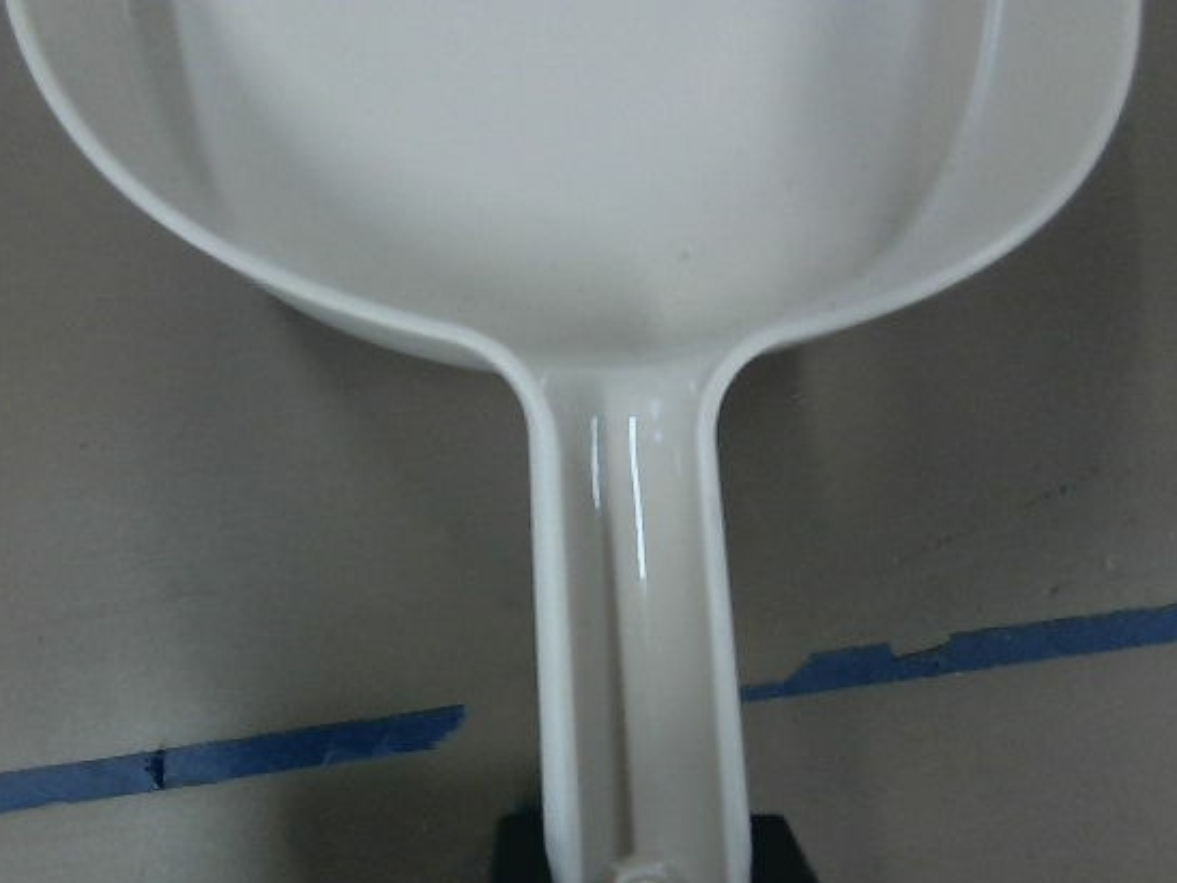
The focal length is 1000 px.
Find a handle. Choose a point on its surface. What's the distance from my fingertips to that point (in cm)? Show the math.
Where the fingertips would meet: at (643, 876), depth ~ 16.0 cm
Handle: at (643, 774), depth ~ 15.0 cm
Ahead = object depth - fingertip depth = 15.0 - 16.0 = -1.0 cm
Right of the fingertips ~ -0.1 cm
Down from the fingertips ~ -1.9 cm
Distance = sqrt(ahead**2 + right**2 + down**2) = sqrt((-1.0)**2 + (-0.1)**2 + (-1.9)**2) = 2.1 cm
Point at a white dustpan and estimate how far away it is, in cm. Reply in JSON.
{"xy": [587, 198], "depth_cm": 24.0}
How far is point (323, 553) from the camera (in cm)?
24.9
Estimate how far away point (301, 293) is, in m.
0.170
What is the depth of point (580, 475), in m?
0.158
